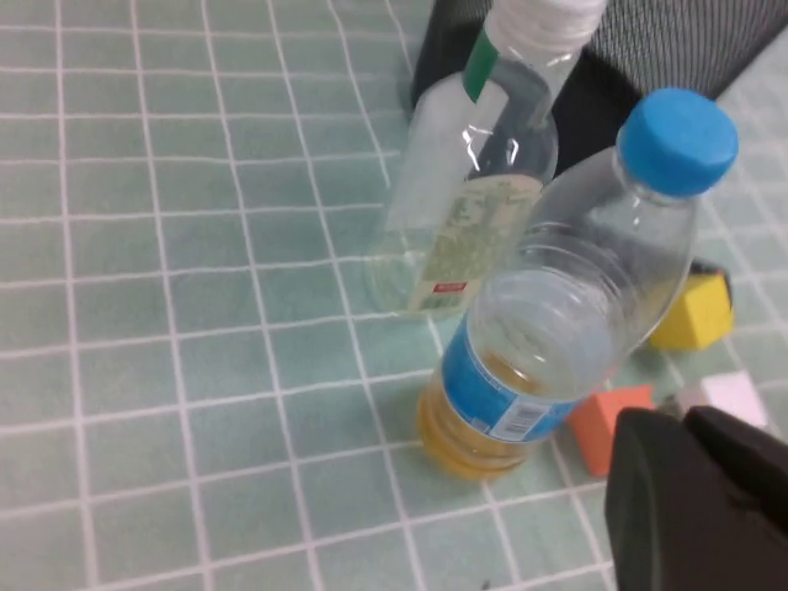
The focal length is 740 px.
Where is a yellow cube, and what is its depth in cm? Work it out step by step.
Location: (696, 314)
Endpoints: (680, 351), (726, 271)
Apparent size = √((726 − 680)² + (351 − 271)²) = 92 px
Real size ≈ 5.4 cm
Distance from the camera = focal length × real size ÷ apparent size = 740 × 5.4 ÷ 92 = 43.4 cm
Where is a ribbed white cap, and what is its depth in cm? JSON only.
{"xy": [546, 22], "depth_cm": 26.0}
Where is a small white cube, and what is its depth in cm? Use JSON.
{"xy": [733, 397], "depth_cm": 41.9}
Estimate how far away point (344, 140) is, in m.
0.495
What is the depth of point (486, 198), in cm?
32.9
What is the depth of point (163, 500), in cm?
34.7
